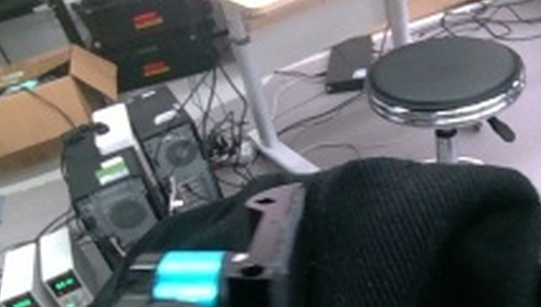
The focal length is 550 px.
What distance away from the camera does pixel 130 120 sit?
5.119ft

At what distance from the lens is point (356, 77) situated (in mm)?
2120

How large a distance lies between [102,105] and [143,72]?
38.1 centimetres

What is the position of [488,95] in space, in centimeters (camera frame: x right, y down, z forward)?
(40.8, -11.0, 99.9)

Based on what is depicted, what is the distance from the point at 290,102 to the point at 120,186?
1.03 metres

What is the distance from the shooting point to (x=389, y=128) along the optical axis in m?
1.86

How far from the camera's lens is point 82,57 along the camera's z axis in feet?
7.66

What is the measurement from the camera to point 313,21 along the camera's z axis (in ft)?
5.97

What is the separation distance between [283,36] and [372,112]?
0.43m

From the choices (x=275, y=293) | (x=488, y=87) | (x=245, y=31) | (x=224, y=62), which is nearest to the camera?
(x=275, y=293)

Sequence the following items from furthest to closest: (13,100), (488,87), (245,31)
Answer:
(13,100) > (245,31) > (488,87)

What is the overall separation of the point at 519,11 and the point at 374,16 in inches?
37.25

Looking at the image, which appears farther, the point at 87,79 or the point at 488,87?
the point at 87,79

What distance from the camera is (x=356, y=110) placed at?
2.01 meters

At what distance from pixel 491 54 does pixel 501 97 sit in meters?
0.15

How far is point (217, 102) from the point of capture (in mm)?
2246

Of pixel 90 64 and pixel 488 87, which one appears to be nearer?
pixel 488 87

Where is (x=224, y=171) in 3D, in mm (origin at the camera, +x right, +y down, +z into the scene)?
(-144, 62, 1841)

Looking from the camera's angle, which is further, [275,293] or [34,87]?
[34,87]

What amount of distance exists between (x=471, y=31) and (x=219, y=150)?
4.110ft

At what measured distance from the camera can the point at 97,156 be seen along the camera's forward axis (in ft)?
4.58

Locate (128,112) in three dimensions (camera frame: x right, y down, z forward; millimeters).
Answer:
(-389, -109, 1607)

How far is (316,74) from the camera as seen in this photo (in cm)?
232.8
